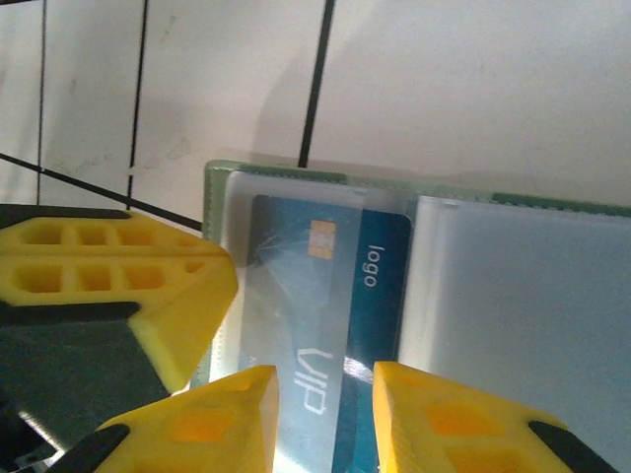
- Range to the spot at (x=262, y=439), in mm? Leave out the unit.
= 74
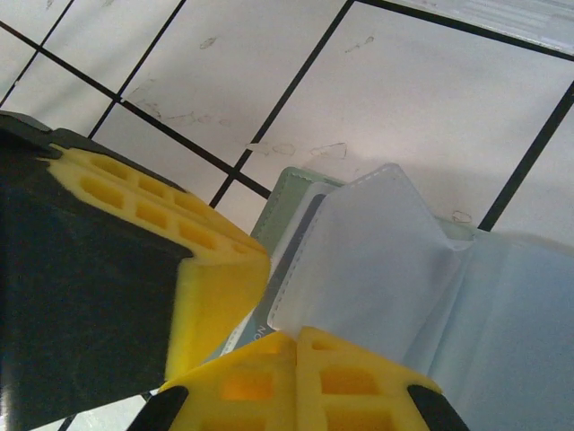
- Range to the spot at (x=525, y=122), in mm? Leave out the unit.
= 124
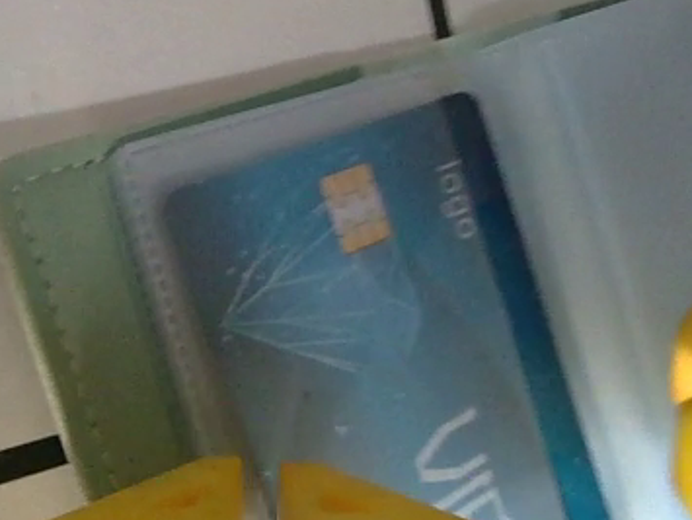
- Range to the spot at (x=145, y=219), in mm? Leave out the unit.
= 95
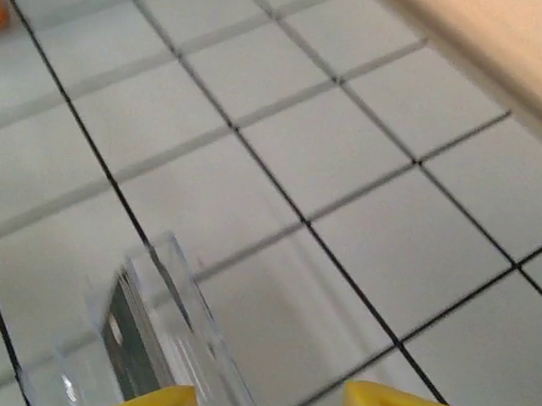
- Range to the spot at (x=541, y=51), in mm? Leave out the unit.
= 388
